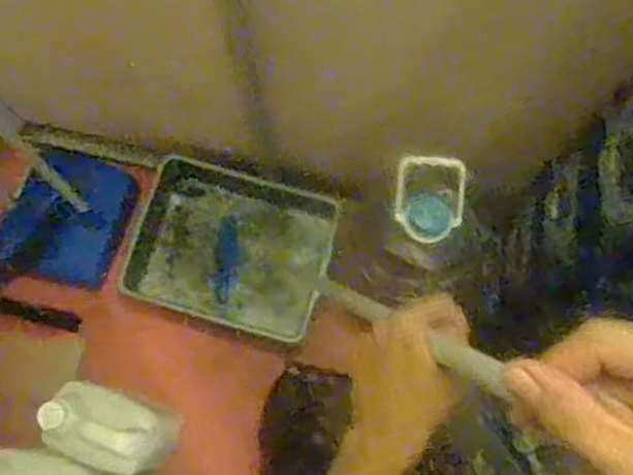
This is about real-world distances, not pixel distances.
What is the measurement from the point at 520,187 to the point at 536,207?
0.042 meters

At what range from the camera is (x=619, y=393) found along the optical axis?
287 millimetres

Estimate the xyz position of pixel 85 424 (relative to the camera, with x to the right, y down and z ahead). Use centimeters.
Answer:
(-37.8, 30.6, 118.3)

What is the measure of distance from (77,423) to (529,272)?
2.505 feet

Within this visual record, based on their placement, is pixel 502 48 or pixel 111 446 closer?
pixel 502 48

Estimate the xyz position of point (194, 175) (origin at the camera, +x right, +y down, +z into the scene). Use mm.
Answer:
(-265, -136, 1575)

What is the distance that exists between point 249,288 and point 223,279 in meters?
0.067

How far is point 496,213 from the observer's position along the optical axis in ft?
3.684

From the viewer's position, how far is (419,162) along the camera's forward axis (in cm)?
113.1

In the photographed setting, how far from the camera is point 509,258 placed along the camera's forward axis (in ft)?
3.658

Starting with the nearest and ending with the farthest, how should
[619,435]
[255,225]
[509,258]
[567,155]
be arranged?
1. [619,435]
2. [567,155]
3. [509,258]
4. [255,225]

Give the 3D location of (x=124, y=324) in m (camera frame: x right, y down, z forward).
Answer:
(-0.427, 0.194, 1.611)

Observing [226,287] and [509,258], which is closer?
[509,258]

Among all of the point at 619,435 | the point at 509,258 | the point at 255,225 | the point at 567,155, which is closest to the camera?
the point at 619,435

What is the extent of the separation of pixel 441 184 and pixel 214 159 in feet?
2.023

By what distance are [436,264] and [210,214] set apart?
1.957 feet

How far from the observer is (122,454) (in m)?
1.186

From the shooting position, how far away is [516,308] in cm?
111.7

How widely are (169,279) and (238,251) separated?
173 mm

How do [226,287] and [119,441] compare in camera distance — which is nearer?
[119,441]

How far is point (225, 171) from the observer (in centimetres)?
155.9

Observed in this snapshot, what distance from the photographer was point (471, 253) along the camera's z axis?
114.9 centimetres

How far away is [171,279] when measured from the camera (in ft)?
5.263
